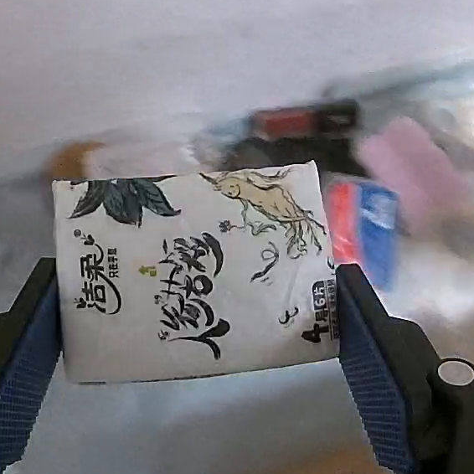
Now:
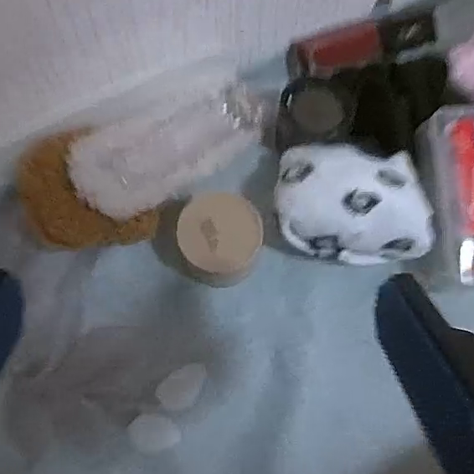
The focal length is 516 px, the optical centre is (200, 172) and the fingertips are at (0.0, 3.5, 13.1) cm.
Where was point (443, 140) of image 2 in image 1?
[326, 194]
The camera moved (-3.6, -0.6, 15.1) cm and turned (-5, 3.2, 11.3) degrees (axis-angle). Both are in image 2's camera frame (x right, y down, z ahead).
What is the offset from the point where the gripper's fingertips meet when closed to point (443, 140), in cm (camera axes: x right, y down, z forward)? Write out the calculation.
In image 1: (326, 194)
Lens distortion: too large to triangulate
Estimated depth ≈ 19.6 cm
Right of the camera ≈ 10.0 cm
Down from the camera ≈ -1.3 cm
From the fingertips = (right, down, depth) - fingertips = (10.0, -1.3, 19.6) - (0.0, 3.5, 13.1) = (10.0, -4.8, 6.5) cm
Between the fingers? no
